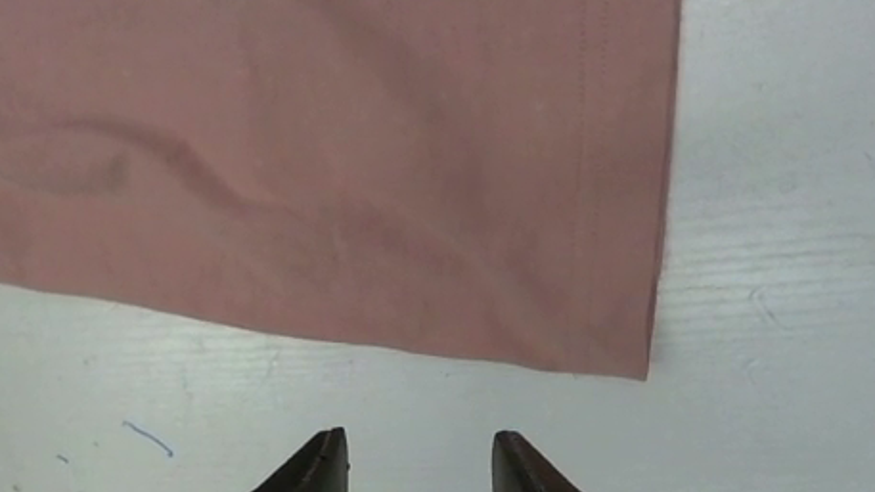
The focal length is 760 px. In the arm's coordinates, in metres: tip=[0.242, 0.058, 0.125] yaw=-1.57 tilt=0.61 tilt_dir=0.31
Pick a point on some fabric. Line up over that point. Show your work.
Fabric: at (330, 111)
Where the gripper would land: (491, 312)
Offset right in the image ≈ -0.053 m
Offset up in the image ≈ 0.064 m
Image right, in the arm's axes = (cos(yaw), sin(yaw)) = (cos(-1.57), sin(-1.57)) = (0.001, -1.000)
Image up, in the arm's axes = (-sin(yaw), cos(yaw)) = (1.000, 0.001)
Move = offset right × image right + offset up × image up = -0.053 × (0.001, -1.000) + 0.064 × (1.000, 0.001) = (0.064, 0.053) m
New position = tip + move = (0.242, 0.058) + (0.064, 0.053) = (0.306, 0.111) m
Length of the move = √(0.064² + 0.053²) = 0.083 m
Lined up before moving (within 0.02 m)? 0.083 ≥ 0.02, so no
